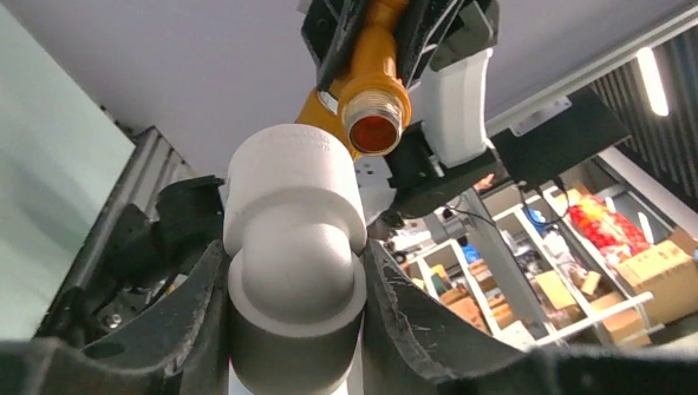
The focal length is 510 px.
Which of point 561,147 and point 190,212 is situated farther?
point 561,147

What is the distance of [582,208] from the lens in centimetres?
459.6

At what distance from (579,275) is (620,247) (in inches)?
15.74

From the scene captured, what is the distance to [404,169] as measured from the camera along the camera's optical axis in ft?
1.795

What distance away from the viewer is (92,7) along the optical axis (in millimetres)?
696

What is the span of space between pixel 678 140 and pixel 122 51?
4.338 metres

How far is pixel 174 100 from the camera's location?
788mm

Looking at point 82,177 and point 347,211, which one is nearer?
point 347,211

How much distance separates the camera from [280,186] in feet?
0.396

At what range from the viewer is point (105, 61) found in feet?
2.430

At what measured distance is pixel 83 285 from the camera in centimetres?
49.7

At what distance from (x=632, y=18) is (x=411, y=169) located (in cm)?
50.7

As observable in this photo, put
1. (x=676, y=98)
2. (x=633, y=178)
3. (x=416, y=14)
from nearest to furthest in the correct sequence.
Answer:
(x=416, y=14) < (x=676, y=98) < (x=633, y=178)

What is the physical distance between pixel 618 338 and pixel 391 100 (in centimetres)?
450.9

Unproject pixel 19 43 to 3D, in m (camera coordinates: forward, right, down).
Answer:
(0.601, -0.414, -0.194)

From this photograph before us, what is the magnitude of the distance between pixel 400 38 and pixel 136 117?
2.209 feet

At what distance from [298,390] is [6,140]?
52.9cm

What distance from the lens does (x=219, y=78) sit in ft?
2.558

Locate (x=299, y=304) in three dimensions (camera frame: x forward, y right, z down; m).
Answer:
(0.110, -0.011, 0.023)

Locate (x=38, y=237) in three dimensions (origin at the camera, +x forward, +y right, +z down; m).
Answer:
(0.482, -0.309, 0.040)

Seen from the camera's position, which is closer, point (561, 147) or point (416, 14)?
point (416, 14)

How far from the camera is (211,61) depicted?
0.764 m

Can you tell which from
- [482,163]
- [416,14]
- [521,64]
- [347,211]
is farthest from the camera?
[521,64]
